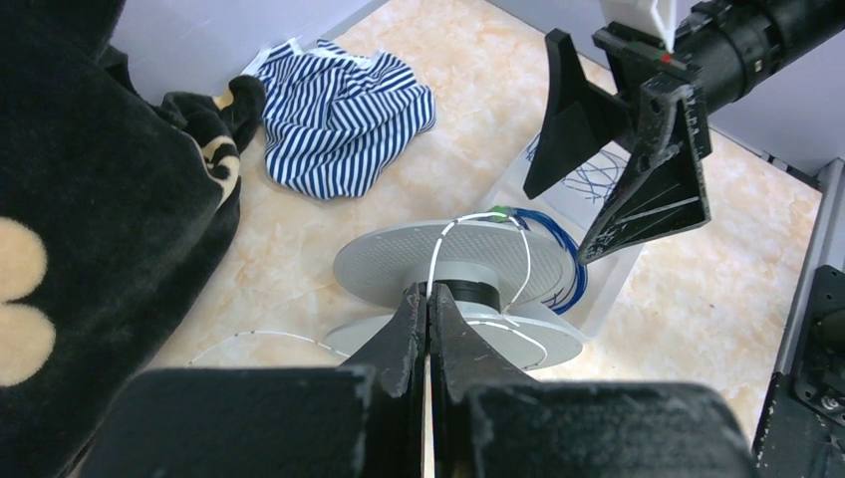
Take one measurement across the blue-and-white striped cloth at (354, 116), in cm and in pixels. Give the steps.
Real size: about 20.6 cm
Edges: (265, 122), (434, 111)
Size in pixels = sqrt((434 - 265)^2 + (122 - 111)^2) = 169 px
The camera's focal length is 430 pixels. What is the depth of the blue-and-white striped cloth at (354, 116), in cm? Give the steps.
Depth = focal length * real size / size in pixels = 430 * 20.6 / 169 = 52.4 cm
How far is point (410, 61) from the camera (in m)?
0.63
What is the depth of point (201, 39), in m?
0.50
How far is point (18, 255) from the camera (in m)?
0.25
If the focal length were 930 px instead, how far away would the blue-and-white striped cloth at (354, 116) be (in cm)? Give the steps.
Depth = focal length * real size / size in pixels = 930 * 20.6 / 169 = 113.4 cm
